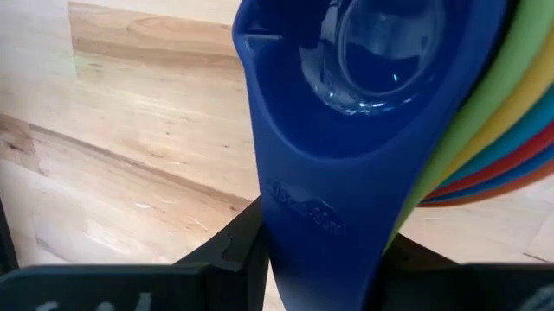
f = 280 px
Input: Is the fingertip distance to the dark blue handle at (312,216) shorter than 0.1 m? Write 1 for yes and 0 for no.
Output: 1
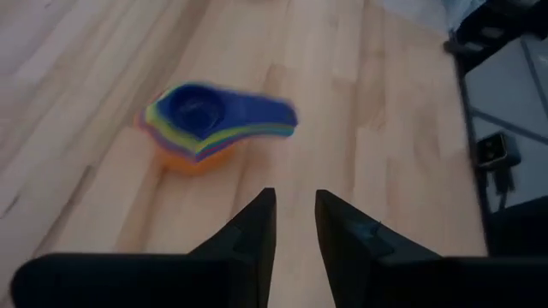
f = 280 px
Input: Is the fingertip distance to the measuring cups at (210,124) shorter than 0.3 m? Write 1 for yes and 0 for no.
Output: 1
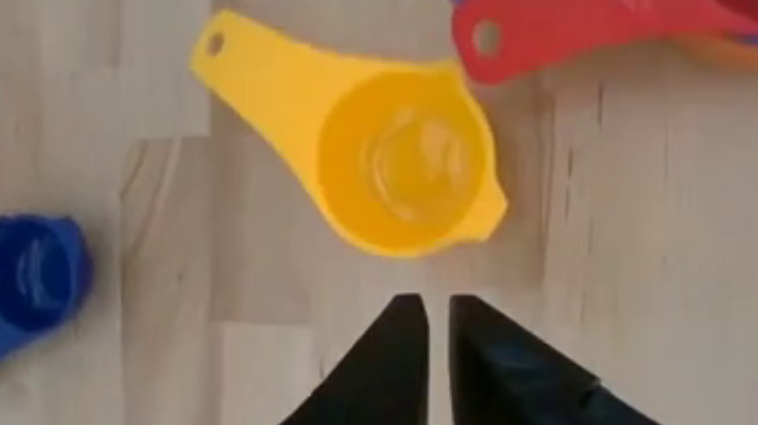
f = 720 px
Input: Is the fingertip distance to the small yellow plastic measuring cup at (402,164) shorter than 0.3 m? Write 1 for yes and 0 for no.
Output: 1
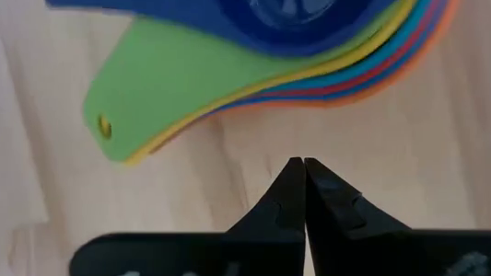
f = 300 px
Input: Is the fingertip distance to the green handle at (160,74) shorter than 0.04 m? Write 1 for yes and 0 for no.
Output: 0
